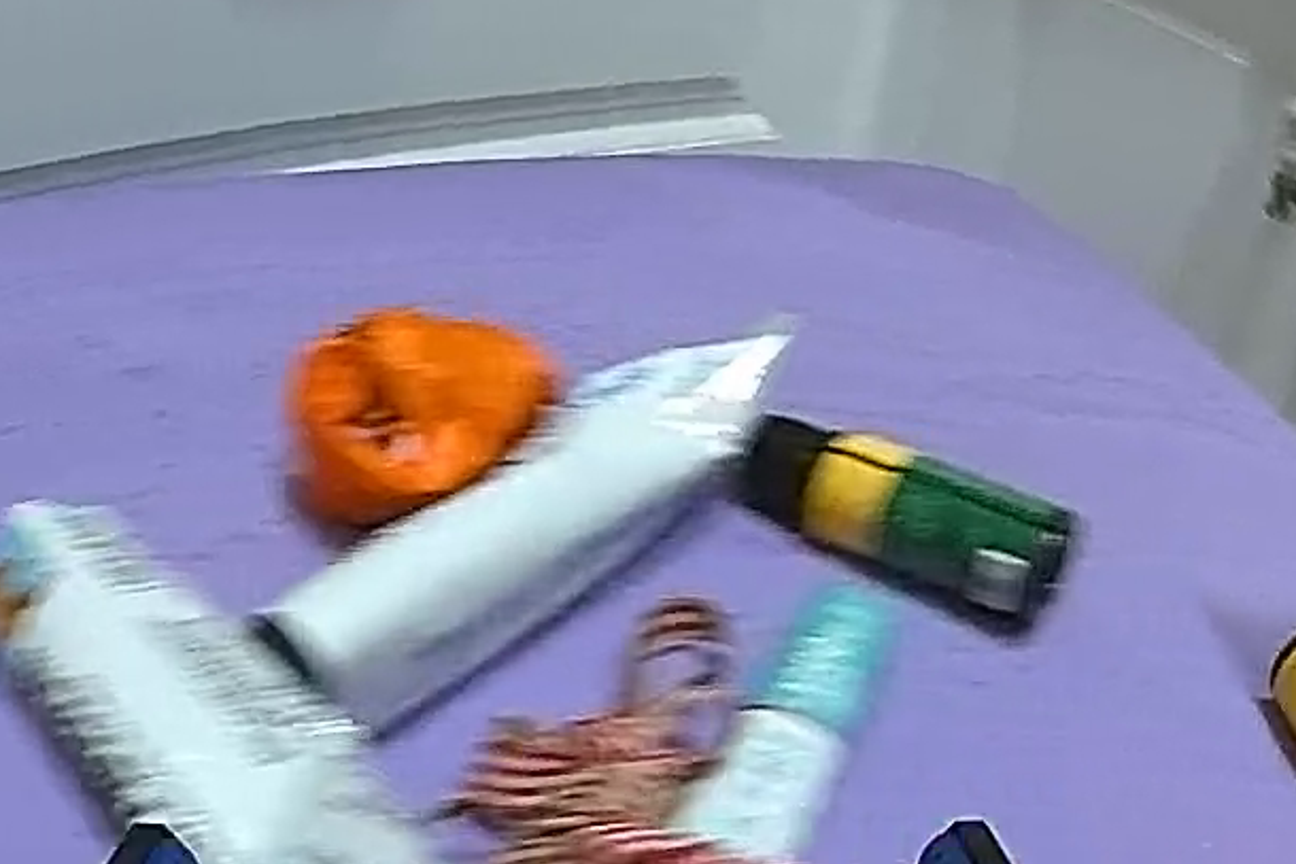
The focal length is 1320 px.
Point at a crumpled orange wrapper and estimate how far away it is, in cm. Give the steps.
Position in the image: (419, 410)
Opposite edges: (290, 463), (533, 342)
Apparent size = sqrt((533 - 290)^2 + (463 - 342)^2) = 271 px
Physical size: about 5.6 cm
Distance from the camera = focal length * physical size / apparent size = 1320 * 5.6 / 271 = 27.3 cm
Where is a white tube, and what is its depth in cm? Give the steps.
Position in the image: (534, 531)
Opposite edges: (509, 460), (599, 586)
Apparent size = sqrt((599 - 509)^2 + (586 - 460)^2) = 155 px
Physical size: about 2.9 cm
Distance from the camera = focal length * physical size / apparent size = 1320 * 2.9 / 155 = 24.7 cm
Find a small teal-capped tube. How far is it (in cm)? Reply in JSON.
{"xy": [804, 733], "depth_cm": 21.5}
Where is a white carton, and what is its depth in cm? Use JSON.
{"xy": [194, 733], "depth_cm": 18.8}
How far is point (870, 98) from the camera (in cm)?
92.3
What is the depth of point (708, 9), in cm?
81.6
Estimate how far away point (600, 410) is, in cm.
25.4
